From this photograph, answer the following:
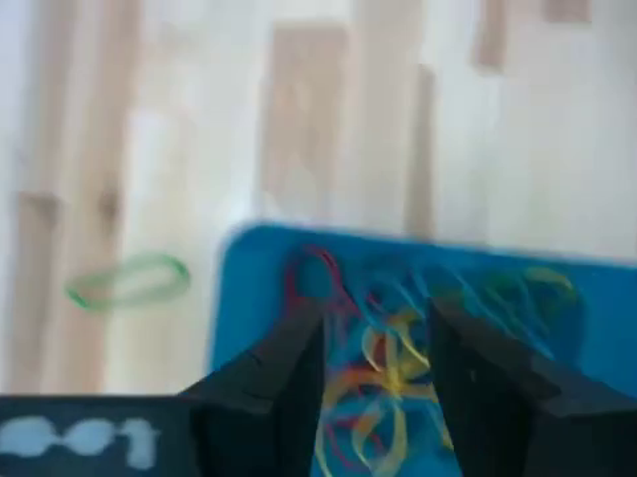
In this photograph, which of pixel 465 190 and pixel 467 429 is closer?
pixel 467 429

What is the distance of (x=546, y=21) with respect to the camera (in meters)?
0.226

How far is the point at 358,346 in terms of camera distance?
0.238m

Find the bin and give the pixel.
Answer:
[631, 318]

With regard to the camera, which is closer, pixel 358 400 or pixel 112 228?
pixel 358 400

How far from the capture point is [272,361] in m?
0.072

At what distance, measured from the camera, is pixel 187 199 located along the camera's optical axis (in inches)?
10.52

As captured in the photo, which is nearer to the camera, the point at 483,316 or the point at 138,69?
the point at 483,316

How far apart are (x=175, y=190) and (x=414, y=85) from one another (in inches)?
6.12

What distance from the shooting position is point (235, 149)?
10.30 inches

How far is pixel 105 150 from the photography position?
281mm

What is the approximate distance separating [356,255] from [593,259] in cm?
12.5

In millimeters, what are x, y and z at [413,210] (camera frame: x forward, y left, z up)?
(237, -53, 16)

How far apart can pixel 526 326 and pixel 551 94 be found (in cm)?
12.5

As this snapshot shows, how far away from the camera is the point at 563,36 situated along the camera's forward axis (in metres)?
0.223

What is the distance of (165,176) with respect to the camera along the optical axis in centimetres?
27.1

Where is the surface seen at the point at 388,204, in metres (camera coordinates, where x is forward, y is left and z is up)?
(0.240, -0.039, 0.019)

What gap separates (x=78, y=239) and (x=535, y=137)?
282 mm
